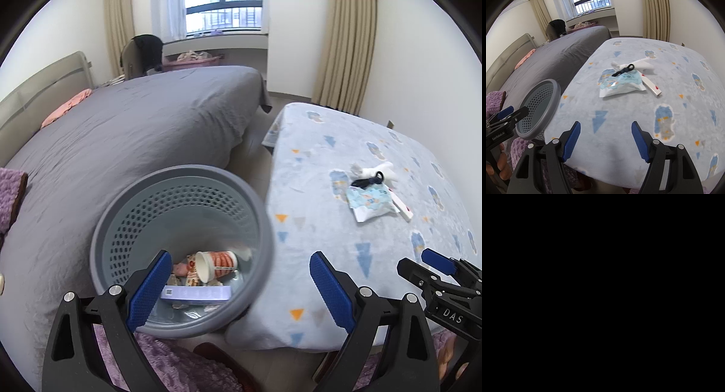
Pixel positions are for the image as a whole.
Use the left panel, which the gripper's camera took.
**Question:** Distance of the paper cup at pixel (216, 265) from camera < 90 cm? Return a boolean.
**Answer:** true

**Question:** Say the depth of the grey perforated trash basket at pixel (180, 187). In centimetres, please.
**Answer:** 33.0 cm

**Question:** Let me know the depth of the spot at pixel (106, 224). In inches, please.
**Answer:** 9.4 in

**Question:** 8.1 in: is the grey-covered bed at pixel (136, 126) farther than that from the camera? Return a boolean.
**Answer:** true

